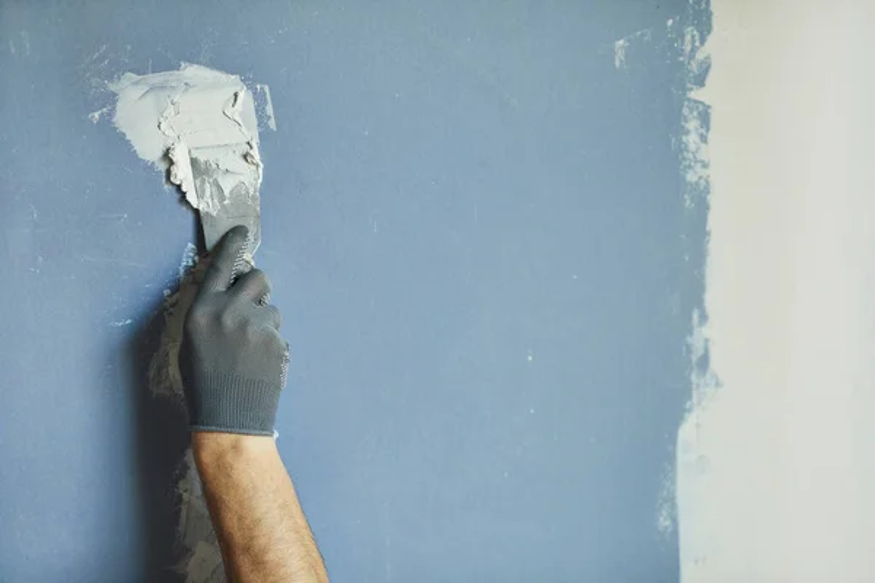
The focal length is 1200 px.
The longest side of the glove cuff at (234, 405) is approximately 8.2 cm.
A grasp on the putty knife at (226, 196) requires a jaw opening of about 6.4 cm.
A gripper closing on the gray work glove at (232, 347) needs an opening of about 9.9 cm.
